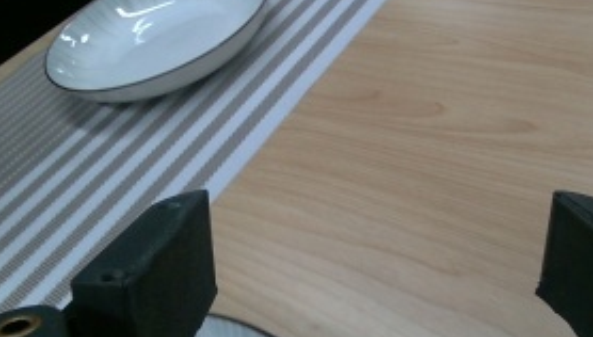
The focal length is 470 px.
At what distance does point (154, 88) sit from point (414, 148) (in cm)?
17.6

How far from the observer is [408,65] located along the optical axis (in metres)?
0.29

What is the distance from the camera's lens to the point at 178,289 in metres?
0.08

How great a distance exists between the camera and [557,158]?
8.27 inches

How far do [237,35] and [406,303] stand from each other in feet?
0.69

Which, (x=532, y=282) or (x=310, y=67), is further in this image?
(x=310, y=67)

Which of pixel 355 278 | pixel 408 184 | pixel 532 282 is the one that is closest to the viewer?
pixel 532 282

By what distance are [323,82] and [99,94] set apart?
0.487 feet

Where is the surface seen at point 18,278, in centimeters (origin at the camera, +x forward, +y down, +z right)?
(26.4, 6.0, -15.1)

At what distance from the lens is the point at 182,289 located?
0.08 metres

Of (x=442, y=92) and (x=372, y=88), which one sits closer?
(x=442, y=92)

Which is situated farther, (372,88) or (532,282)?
(372,88)

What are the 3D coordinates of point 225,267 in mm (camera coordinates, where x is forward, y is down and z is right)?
(227, 48, -34)

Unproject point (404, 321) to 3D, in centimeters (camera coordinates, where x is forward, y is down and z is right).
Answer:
(18.1, 6.2, 4.4)

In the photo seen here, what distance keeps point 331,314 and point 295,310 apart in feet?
0.06

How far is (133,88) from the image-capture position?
1.019 ft

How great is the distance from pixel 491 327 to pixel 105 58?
36.3 centimetres

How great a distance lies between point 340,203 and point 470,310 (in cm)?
8.3

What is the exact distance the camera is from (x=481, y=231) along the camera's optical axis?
198 millimetres

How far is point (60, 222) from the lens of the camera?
28.6 centimetres

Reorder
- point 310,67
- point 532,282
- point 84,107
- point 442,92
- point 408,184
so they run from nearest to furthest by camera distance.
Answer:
point 532,282
point 408,184
point 442,92
point 310,67
point 84,107

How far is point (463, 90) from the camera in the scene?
261 millimetres

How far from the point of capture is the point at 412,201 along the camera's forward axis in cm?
21.9
